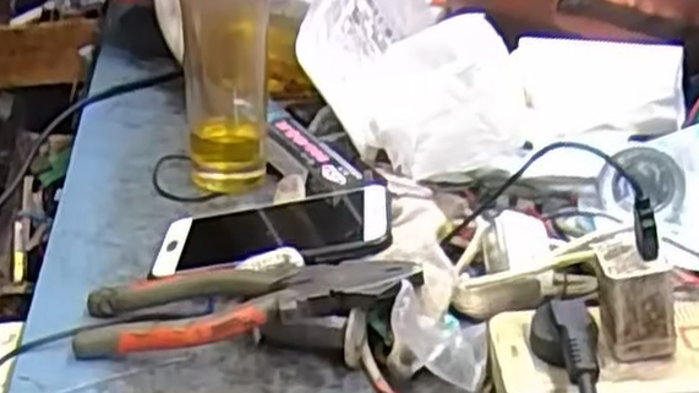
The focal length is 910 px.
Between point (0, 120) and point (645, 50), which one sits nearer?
point (645, 50)

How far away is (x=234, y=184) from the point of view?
0.728 metres

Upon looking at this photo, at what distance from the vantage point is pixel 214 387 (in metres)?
0.503

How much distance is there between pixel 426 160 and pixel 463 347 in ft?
0.763

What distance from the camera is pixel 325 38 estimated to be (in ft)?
2.523

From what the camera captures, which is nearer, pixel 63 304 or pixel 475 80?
pixel 63 304

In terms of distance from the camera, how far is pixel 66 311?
1.775 ft

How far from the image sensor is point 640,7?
77.4 centimetres

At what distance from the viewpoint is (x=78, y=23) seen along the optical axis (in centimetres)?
129.4

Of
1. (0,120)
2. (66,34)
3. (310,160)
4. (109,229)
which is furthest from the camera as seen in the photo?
(0,120)

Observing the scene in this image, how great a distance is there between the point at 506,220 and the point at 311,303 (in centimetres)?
18.4

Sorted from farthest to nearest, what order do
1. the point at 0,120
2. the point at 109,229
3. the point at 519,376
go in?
the point at 0,120
the point at 109,229
the point at 519,376

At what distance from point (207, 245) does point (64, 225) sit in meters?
0.102

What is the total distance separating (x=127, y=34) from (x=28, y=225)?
0.272 meters

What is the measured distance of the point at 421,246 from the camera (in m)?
0.544

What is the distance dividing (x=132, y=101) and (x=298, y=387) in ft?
1.362

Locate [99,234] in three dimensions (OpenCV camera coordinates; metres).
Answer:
(-0.175, 0.027, 0.630)

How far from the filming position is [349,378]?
0.524 meters

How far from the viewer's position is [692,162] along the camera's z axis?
2.327ft

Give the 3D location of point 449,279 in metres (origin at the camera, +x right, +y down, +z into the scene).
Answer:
(0.059, 0.049, 0.537)

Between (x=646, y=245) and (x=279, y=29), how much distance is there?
0.498 metres

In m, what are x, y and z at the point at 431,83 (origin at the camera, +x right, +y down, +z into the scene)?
(0.063, -0.087, 0.705)

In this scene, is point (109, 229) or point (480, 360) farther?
point (109, 229)
